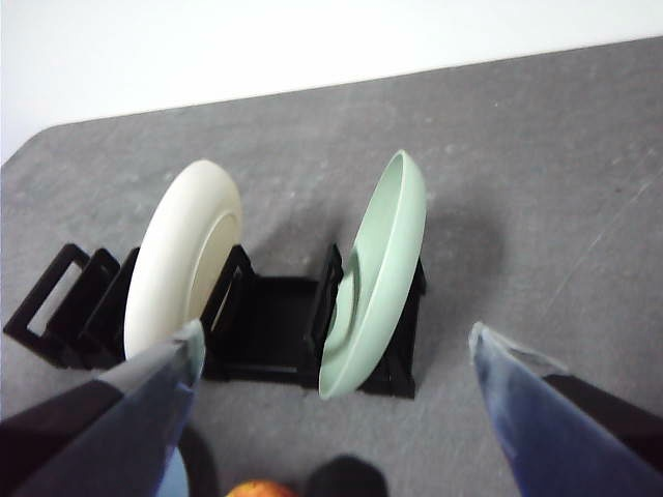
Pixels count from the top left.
**Compute the lateral displacement of the cream-white plate seen at column 188, row 254 from the center of the fingertips. (in cm) Tell me briefly.**
Estimate: 11.0 cm left.

**Along the tool's pointing axis, how far past the tip is the cream-white plate seen at column 188, row 254? (in cm) Tell me briefly.**
Around 20.1 cm to go.

